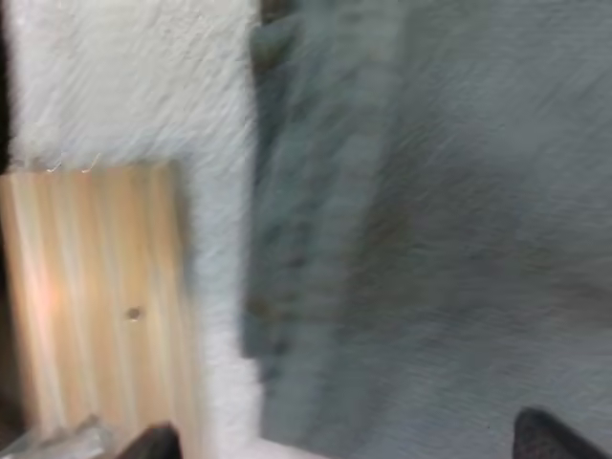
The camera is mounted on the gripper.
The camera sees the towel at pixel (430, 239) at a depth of 0.204 metres.
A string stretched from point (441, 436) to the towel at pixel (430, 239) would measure 0.083 metres.
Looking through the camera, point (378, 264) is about 0.215 metres away.
